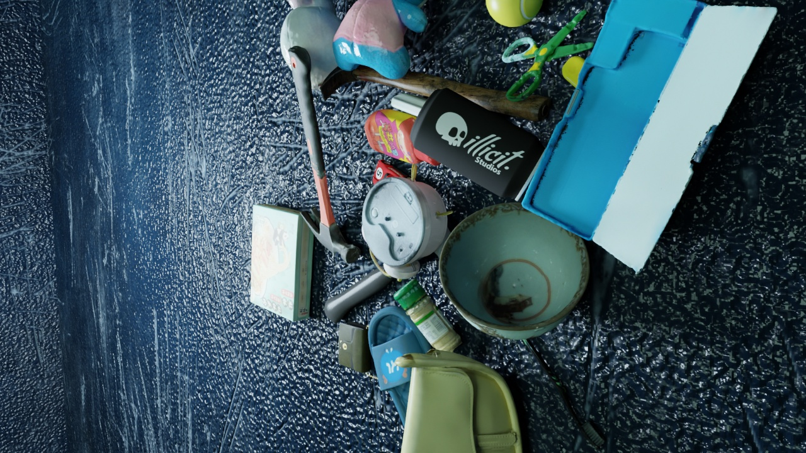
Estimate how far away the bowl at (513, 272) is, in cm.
66.1
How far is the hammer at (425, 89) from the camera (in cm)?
75.7
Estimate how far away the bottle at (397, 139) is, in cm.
80.5
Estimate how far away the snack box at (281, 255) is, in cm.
106.5
